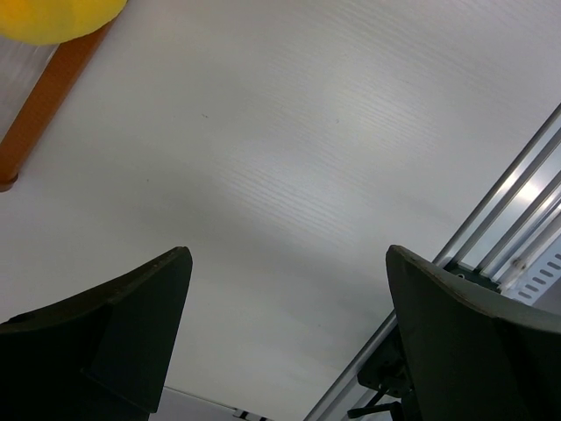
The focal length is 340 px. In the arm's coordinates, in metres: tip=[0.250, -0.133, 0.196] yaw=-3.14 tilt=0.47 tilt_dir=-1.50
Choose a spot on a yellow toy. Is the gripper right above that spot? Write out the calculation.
Yellow toy: pixel (39, 22)
Going straight down, the gripper lands at: (295, 155)
Offset right in the image ≈ -0.137 m
Offset up in the image ≈ 0.099 m
Image right, in the arm's axes = (cos(yaw), sin(yaw)) = (cos(-3.14), sin(-3.14)) = (-1.000, -0.002)
Image up, in the arm's axes = (-sin(yaw), cos(yaw)) = (0.002, -1.000)
Move = offset right × image right + offset up × image up = -0.137 × (-1.000, -0.002) + 0.099 × (0.002, -1.000) = (0.137, -0.099) m
New position = tip + move = (0.250, -0.133) + (0.137, -0.099) = (0.387, -0.232) m
Distance to move = √(0.137² + (-0.099)²) = 0.169 m
Lined up (within 0.02 m)? 0.169 ≥ 0.02, so no
